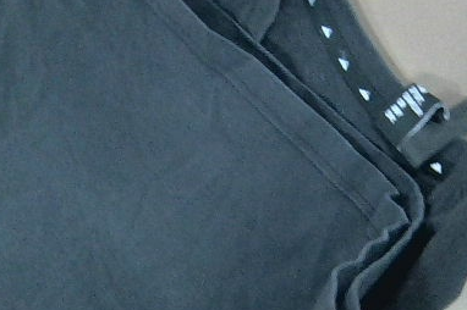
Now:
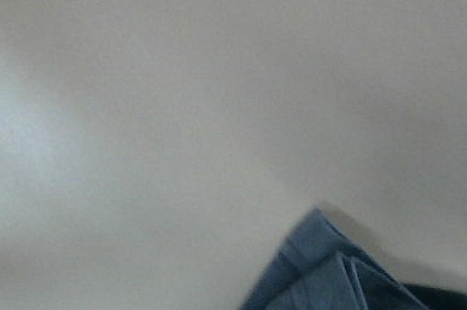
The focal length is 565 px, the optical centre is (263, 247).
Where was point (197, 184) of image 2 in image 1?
out of view
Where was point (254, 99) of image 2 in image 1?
out of view
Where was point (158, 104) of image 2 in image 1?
out of view
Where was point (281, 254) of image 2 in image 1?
out of view
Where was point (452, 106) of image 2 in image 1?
out of view
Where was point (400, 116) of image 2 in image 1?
out of view
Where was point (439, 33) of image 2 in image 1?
out of view
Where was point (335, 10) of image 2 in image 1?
out of view
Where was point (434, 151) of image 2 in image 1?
out of view
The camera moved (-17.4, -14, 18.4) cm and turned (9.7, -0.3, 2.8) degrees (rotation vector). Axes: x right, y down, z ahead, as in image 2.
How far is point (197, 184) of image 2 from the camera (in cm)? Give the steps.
Match in image 1: out of view, so can't triangulate
Depth by eye ≈ 27.1 cm
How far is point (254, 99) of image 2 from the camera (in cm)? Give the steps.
Match in image 1: out of view, so can't triangulate
Depth by eye ≈ 26.4 cm
